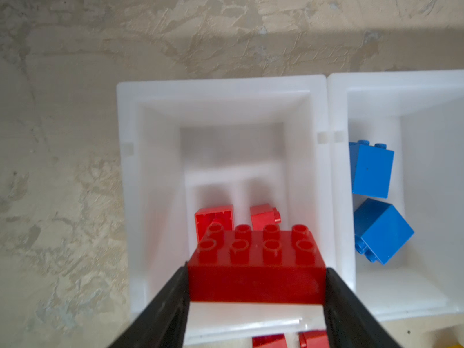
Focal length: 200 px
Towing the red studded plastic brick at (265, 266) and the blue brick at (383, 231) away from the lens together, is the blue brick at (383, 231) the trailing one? No
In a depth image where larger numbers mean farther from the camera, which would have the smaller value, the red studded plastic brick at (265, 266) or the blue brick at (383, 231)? The red studded plastic brick
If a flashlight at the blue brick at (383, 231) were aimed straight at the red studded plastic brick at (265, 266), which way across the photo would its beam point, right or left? Left
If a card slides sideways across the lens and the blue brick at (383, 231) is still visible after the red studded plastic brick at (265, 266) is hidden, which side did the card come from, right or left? Left
